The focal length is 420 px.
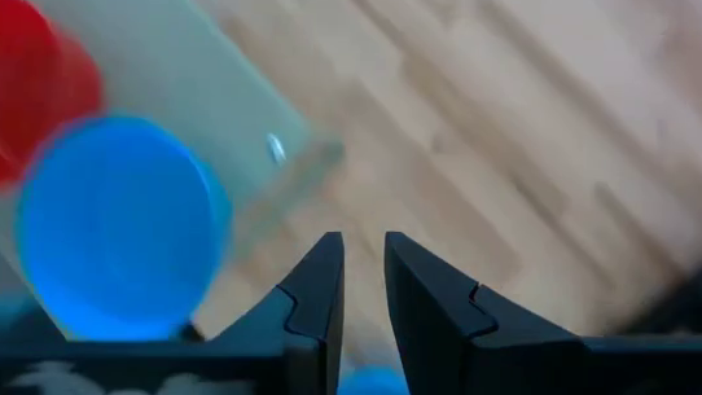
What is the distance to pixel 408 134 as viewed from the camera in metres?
0.373

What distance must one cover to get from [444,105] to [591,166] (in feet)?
0.421

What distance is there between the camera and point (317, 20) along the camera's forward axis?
38.1 cm

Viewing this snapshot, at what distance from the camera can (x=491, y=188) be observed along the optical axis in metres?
0.364

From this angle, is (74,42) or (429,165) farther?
(429,165)

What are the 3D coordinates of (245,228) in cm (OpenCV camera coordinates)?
(-10.1, 2.9, 40.1)

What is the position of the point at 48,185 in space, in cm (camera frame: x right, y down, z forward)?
(-17.1, -0.7, 23.0)

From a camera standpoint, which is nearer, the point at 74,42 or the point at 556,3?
the point at 74,42

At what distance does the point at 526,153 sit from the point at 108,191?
0.315 m

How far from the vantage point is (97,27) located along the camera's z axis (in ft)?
0.876

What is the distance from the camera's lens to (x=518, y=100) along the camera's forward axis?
14.07 inches

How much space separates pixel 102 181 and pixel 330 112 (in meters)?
0.201

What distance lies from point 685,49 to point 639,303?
20.4 cm

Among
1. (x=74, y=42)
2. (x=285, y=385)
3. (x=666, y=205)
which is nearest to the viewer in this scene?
(x=285, y=385)

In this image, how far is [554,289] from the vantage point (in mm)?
360

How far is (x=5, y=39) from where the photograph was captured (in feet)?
0.850

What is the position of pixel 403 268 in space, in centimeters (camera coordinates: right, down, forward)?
(1.1, 1.5, 8.9)

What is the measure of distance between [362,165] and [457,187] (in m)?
0.085

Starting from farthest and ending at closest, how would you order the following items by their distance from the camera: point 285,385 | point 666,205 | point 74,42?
point 666,205 > point 74,42 > point 285,385

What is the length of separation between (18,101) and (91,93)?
57 millimetres

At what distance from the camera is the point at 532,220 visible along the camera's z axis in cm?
36.0

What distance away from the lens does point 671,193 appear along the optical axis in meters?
0.343

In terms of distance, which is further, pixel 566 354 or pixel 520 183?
pixel 520 183
